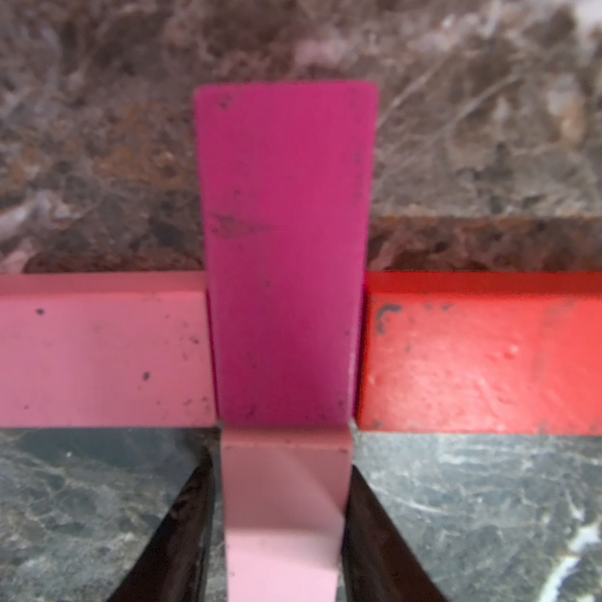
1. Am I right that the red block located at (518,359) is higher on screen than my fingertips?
Yes.
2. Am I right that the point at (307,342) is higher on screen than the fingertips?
Yes.
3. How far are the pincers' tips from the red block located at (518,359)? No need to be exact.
Distance is 3 in.
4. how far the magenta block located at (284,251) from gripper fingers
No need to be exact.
3 in in a straight line.
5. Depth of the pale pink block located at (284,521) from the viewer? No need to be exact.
Its depth is about 3 in.
